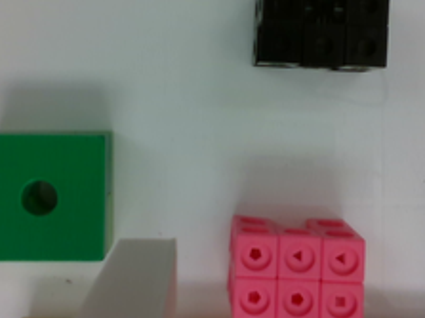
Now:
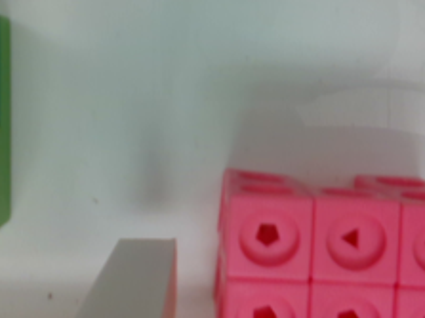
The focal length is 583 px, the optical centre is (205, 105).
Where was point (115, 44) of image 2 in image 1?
[171, 145]
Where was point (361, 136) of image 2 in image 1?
[310, 196]
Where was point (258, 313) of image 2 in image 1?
[250, 294]
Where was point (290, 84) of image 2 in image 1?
[270, 167]
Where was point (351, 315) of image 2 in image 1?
[298, 295]
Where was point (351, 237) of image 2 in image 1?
[298, 255]
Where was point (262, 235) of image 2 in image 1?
[252, 254]
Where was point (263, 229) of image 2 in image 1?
[253, 251]
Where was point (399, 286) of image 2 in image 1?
[322, 281]
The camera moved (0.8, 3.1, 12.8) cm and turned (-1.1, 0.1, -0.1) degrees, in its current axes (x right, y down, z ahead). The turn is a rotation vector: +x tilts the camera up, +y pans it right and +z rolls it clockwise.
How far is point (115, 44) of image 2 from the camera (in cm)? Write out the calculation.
Match in image 1: (171, 145)
Lens distortion: small
With the camera's turn undone = (171, 145) rotated by (1.1, -0.1, 0.1) degrees = (170, 134)
Parallax in y = 134 − 44 = 90 px
Pixels from centre = 134 − 105 = 29 px
Depth = (focal length × move down − pixels from centre × move ahead) ÷ parallax = (583 × 3.1 − 29 × 12.8) ÷ 90 = (1807.3 − 371.2) ÷ 90 = 1436.1 ÷ 90 = 16.0 cm
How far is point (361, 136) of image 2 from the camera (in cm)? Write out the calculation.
Match in image 1: (310, 196)
Lens distortion: small
With the camera's turn undone = (310, 196) rotated by (1.1, -0.1, 0.1) degrees = (309, 185)
Parallax in x = 309 − 361 = -52 px
Pixels from centre = 309 − 205 = 104 px
Depth = (focal length × move right − pixels from centre × move ahead) ÷ parallax = (583 × 0.8 − 104 × 12.8) ÷ (-52) = (466.4 − 1331.2) ÷ (-52) = -864.8 ÷ (-52) = 16.6 cm
